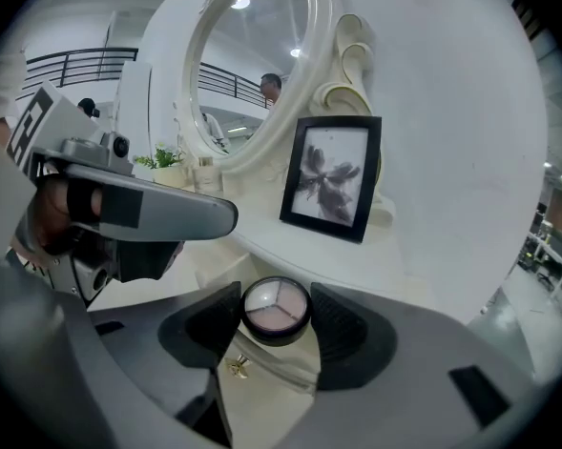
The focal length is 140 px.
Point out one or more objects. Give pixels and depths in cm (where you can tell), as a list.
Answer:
- round compact (276, 313): 8.4 cm
- small gold knob (238, 364)

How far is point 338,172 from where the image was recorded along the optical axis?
0.166 metres

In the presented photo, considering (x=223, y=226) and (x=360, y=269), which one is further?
(x=360, y=269)

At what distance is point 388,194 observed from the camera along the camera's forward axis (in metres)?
0.185

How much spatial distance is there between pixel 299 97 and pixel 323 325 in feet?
0.882

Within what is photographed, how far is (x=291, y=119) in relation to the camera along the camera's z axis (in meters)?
0.194

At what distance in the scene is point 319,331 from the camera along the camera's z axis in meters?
0.082

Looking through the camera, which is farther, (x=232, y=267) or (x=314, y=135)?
(x=314, y=135)

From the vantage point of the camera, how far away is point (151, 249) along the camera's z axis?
88 millimetres

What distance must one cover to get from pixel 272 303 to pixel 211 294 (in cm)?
3.9

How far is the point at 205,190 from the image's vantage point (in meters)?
0.283

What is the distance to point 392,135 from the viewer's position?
6.00 inches

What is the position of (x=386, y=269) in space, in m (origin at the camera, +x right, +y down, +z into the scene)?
(0.114, 0.049, 0.133)

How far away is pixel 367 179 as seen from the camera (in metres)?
0.149

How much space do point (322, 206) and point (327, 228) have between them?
29mm

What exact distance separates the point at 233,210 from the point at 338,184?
13.5 centimetres

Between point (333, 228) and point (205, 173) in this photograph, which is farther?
point (205, 173)

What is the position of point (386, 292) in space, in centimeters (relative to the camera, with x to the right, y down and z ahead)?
(9.8, 6.3, 11.1)
